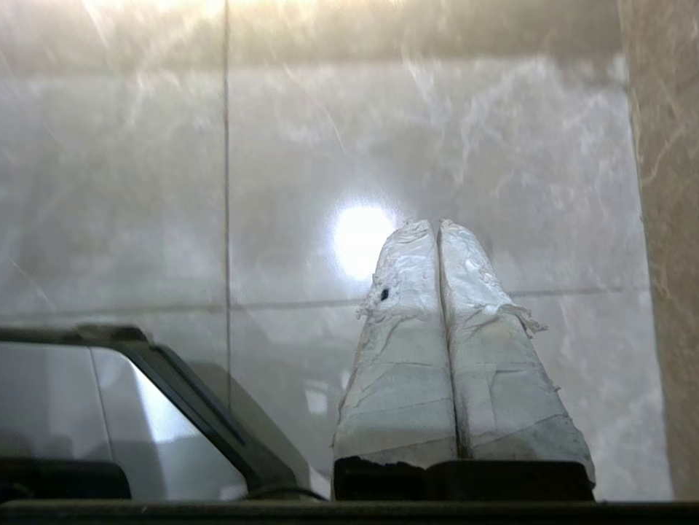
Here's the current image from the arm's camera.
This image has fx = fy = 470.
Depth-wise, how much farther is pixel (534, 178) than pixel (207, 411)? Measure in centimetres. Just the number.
20.2
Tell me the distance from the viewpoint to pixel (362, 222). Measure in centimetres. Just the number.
62.3
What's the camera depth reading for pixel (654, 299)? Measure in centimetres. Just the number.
57.9
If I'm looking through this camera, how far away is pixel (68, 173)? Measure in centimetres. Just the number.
65.4
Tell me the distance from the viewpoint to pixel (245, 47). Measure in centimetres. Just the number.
65.9
